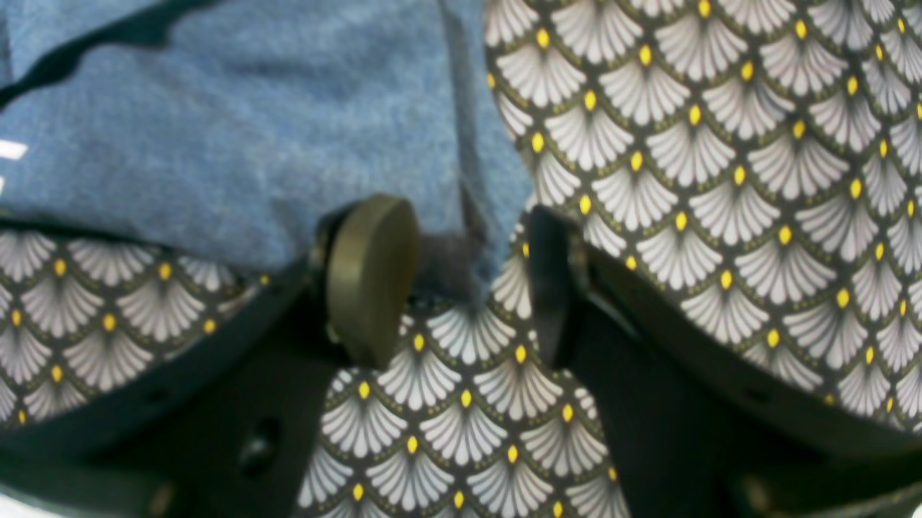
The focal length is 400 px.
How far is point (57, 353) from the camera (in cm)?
14.4
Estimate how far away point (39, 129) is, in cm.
13.0
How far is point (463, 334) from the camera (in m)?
0.149
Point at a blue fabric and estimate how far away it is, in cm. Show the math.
Location: (305, 105)
Edge pixels: (29, 150), (513, 150)
Apparent span = 513 - 29 = 484 px
True span ≈ 16.3 cm
Distance from the camera = focal length * true span / apparent span = 400 * 16.3 / 484 = 13.5 cm
